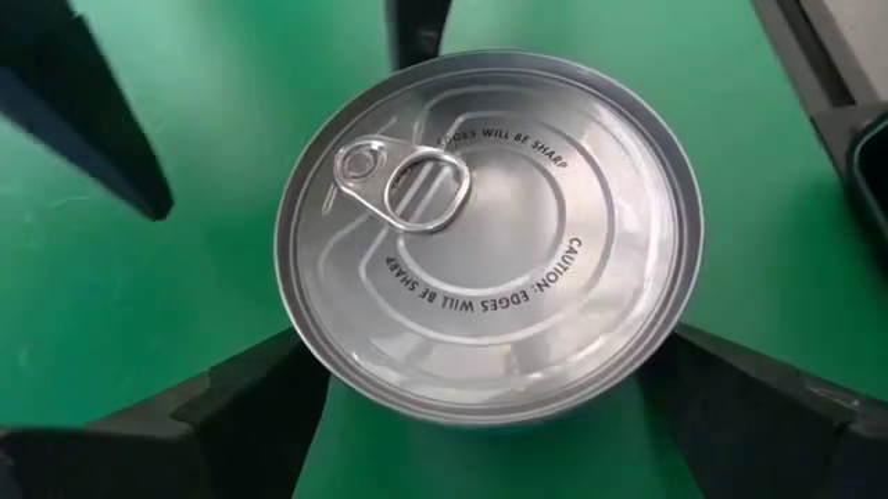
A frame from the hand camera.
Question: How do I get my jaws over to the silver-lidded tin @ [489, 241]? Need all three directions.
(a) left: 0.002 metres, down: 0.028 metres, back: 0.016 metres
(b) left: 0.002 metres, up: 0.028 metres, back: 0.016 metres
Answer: b

